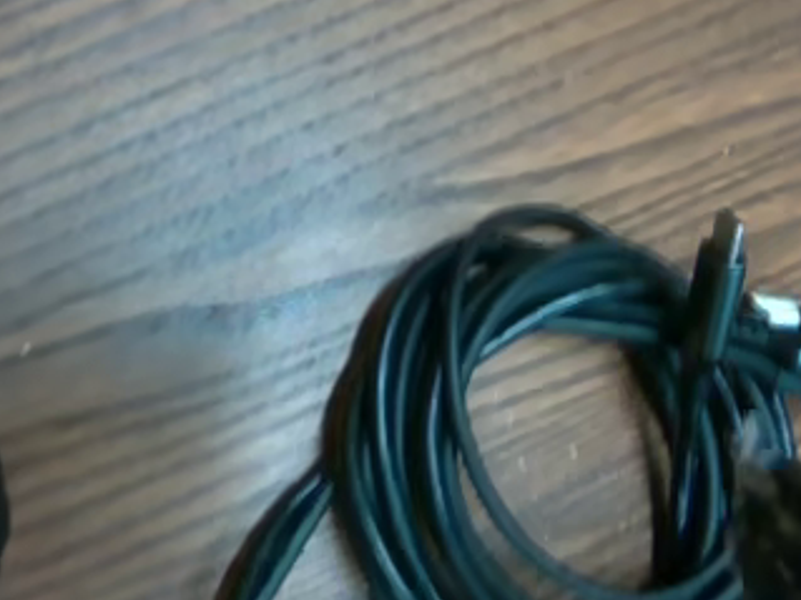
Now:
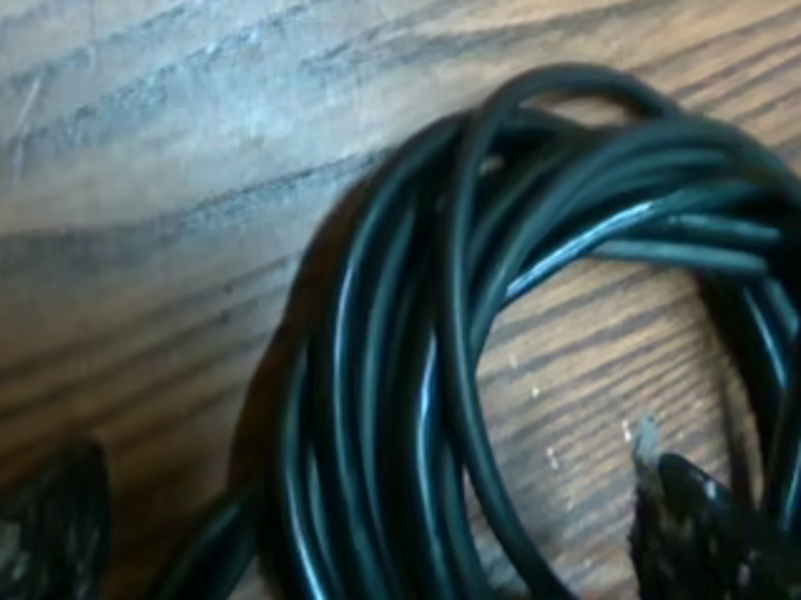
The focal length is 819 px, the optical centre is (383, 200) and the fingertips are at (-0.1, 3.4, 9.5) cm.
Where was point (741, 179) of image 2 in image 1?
[639, 279]
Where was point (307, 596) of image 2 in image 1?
[368, 537]
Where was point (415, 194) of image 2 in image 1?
[429, 287]
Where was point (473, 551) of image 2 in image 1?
[469, 520]
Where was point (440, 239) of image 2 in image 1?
[443, 316]
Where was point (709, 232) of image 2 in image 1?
[619, 313]
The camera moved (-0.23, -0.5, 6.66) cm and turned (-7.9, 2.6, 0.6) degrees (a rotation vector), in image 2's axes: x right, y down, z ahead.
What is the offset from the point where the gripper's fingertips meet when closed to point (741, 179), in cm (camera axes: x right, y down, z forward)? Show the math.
Same point in image 1: (639, 279)
Lens distortion: small
Without the rotation = (639, 279) rotated by (7.9, -2.6, -0.6) degrees = (598, 163)
Parallax in x = 598 - 741 = -143 px
Pixels from centre = 598 - 383 = 215 px
Depth = (focal length * move right - pixels from centre * move ahead) / parallax = (819 * (-0.23) - 215 * 6.66) / (-143) = (-188.37 - 1431.9) / (-143) = -1620.27 / (-143) = 11.3 cm
Right of the camera = (x - centre x) * depth / focal length = (741 - 383) * 11.3 / 819 = 4.9 cm
Down from the camera = (y - centre y) * depth / focal length = (179 - 200) * 11.3 / 819 = -0.3 cm
From the fingertips = (right, down, depth) - fingertips = (4.9, -0.3, 11.3) - (-0.1, 3.4, 9.5) = (5.0, -3.7, 1.8) cm
Between the fingers? no
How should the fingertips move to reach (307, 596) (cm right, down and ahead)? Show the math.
Same point in image 1: (368, 537)
Lens distortion: small
Without the rotation = (368, 537) rotated by (7.9, -2.6, -0.6) degrees = (335, 412)
Parallax in y = 412 - 596 = -184 px
Pixels from centre = 412 - 200 = 212 px
Depth = (focal length * move down - pixels from centre * move ahead) / parallax = (819 * (-0.5) - 212 * 6.66) / (-184) = (-409.5 - 1411.92) / (-184) = -1821.42 / (-184) = 9.9 cm
Right of the camera = (x - centre x) * depth / focal length = (307 - 383) * 9.9 / 819 = -0.9 cm
Down from the camera = (y - centre y) * depth / focal length = (596 - 200) * 9.9 / 819 = 4.8 cm
From the fingertips = (right, down, depth) - fingertips = (-0.9, 4.8, 9.9) - (-0.1, 3.4, 9.5) = (-0.8, 1.4, 0.4) cm
Between the fingers? maybe
